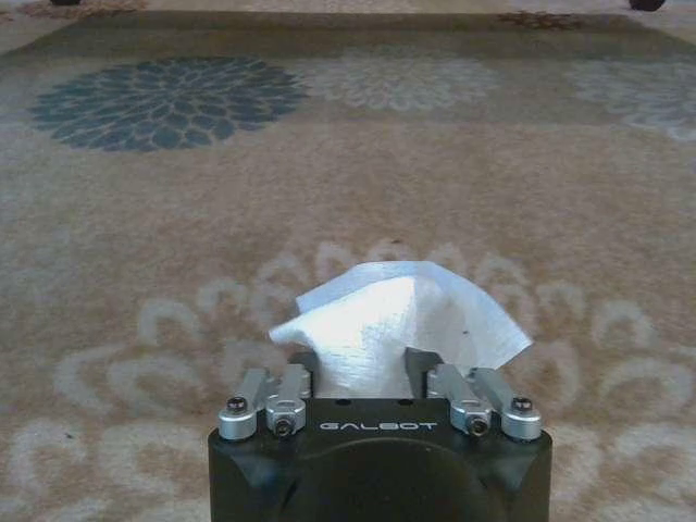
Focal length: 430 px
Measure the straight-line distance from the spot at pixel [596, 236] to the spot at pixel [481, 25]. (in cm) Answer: roughly 79.2 cm
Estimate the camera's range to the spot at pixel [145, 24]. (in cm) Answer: roughly 93.9 cm
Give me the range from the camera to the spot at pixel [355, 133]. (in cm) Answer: roughly 51.4 cm
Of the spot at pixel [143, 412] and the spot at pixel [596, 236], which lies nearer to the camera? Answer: the spot at pixel [143, 412]
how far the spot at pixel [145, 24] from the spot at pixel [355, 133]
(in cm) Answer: roughly 72.6 cm
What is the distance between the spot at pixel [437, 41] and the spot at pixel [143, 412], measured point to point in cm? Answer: roughly 85.8 cm
